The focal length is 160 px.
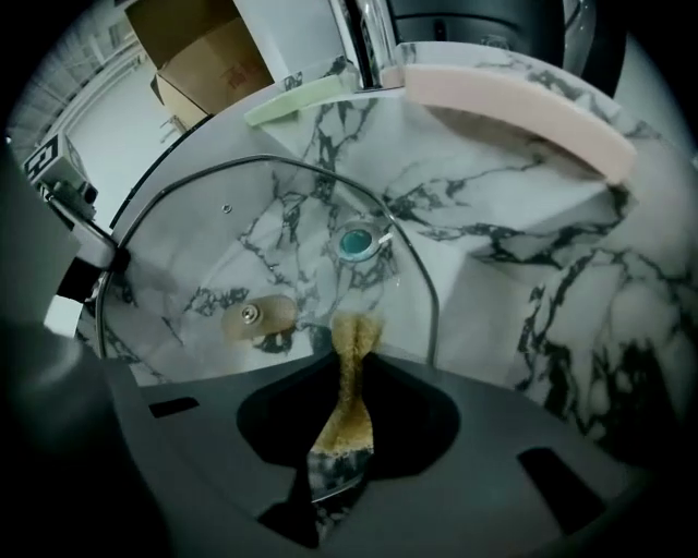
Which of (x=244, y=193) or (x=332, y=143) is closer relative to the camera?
(x=332, y=143)

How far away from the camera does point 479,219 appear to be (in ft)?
0.357

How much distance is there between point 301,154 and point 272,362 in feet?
0.778

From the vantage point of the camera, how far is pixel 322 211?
0.227 metres

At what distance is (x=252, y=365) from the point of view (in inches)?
5.85

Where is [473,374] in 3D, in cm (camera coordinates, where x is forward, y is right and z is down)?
(10.3, 10.1, 8.0)

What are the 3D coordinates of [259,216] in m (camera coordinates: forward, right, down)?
(0.265, -0.162, -0.108)

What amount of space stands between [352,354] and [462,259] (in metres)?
0.140

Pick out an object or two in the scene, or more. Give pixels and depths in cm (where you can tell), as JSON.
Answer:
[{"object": "drain", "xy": [356, 241], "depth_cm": 18.8}, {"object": "glass lid", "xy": [217, 239]}]

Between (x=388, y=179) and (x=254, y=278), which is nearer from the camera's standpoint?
(x=388, y=179)

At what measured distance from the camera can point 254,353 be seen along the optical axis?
154mm

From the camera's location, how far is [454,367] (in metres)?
0.110

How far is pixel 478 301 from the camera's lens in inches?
5.03

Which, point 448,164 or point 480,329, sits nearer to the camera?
point 448,164

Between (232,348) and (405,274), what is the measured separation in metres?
0.212

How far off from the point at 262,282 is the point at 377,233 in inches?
6.08

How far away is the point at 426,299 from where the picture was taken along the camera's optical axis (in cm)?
14.1

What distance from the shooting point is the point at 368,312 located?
0.487ft
